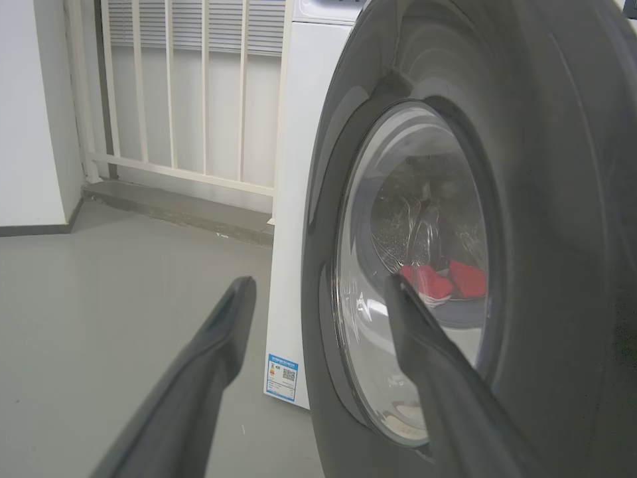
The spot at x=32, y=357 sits 72 centimetres from the camera.
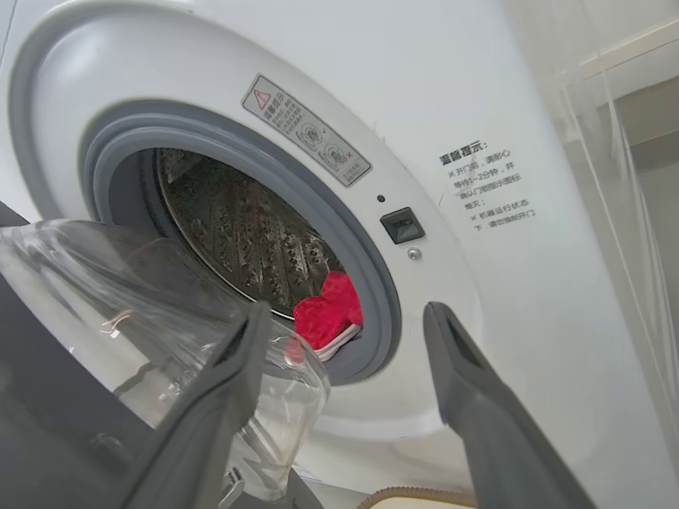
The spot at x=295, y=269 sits 52 centimetres from the camera.
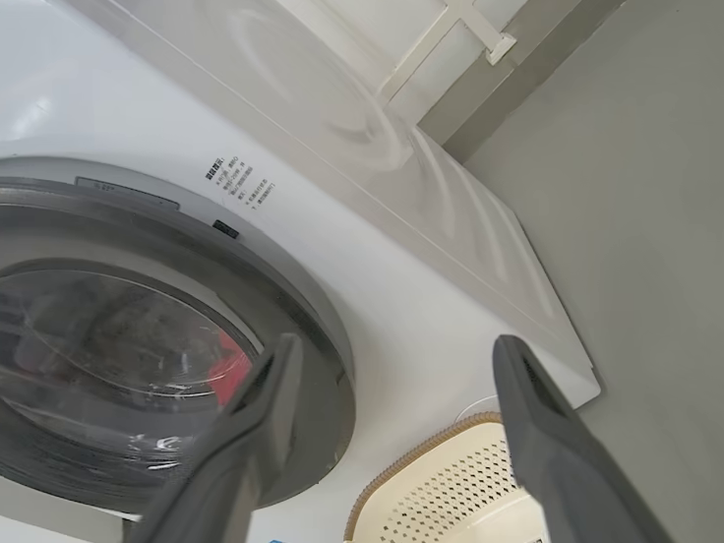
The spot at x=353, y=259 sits 42 centimetres from the camera.
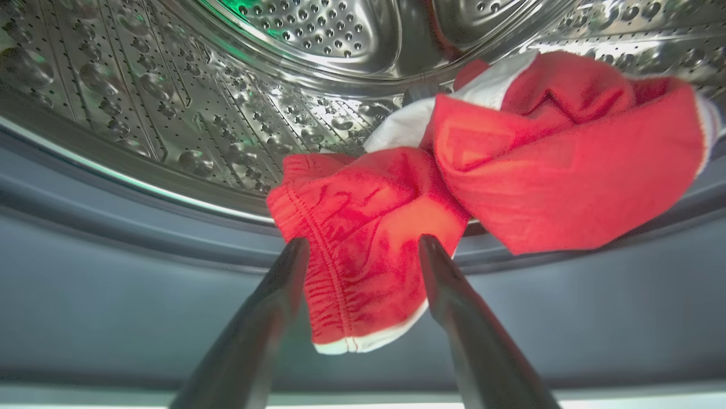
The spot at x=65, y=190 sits 11 centimetres from the camera.
